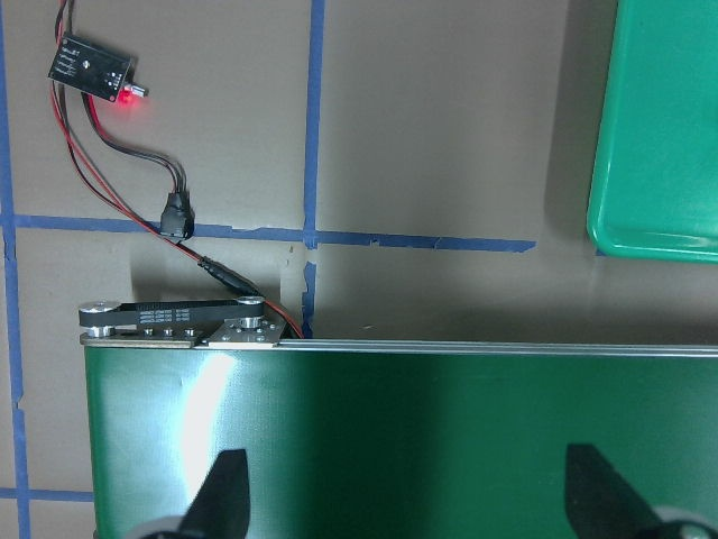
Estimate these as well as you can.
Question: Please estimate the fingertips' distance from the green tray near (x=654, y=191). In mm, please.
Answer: 369

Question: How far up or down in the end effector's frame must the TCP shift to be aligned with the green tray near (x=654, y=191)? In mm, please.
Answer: up by 92

